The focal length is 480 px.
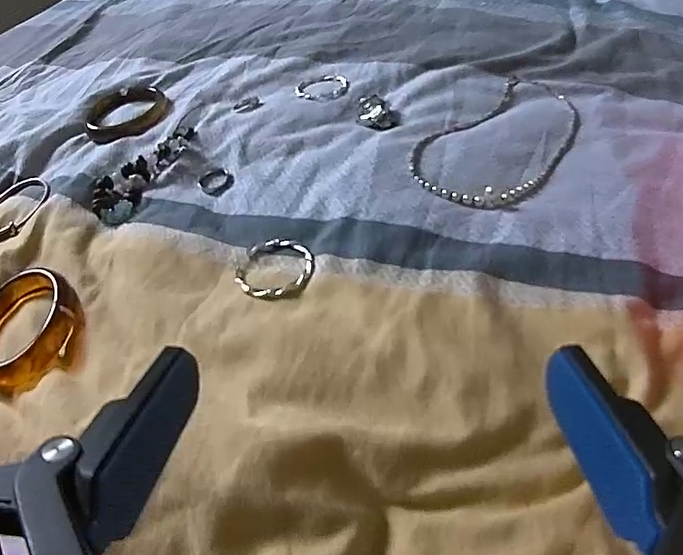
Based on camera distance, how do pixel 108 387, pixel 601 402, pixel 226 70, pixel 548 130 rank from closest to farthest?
pixel 601 402 < pixel 108 387 < pixel 548 130 < pixel 226 70

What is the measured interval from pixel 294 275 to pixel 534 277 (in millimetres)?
114

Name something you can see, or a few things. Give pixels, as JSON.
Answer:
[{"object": "pearl necklace", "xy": [492, 161]}]

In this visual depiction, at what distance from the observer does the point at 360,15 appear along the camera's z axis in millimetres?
432

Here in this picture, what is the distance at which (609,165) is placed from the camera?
0.844 ft

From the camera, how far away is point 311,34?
41.2 cm

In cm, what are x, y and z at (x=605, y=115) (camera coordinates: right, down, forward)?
(19.1, -11.3, 29.1)

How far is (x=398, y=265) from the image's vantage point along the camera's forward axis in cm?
22.3

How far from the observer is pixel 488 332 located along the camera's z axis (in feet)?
0.632

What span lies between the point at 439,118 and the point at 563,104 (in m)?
0.098

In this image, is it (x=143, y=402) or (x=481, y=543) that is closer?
(x=143, y=402)

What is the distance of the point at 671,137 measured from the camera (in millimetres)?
267

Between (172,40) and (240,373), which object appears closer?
(240,373)

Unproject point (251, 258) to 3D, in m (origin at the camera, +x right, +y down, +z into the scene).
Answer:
(-0.046, -0.009, 0.238)

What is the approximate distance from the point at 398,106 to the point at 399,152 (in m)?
0.057

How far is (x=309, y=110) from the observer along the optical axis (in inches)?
12.64

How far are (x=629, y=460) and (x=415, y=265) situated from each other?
15.8 centimetres

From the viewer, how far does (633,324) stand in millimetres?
184
